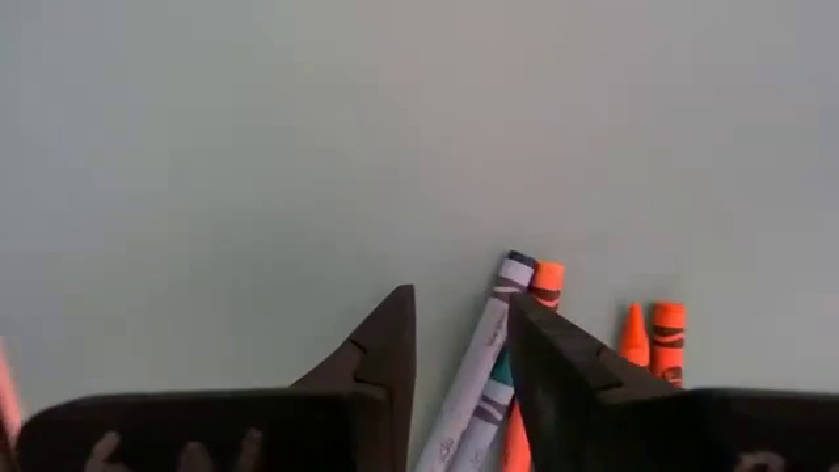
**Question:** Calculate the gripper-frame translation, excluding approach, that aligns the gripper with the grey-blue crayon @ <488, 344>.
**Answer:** right by 7 mm and down by 13 mm

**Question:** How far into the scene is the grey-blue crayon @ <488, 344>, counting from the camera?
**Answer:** 117 mm

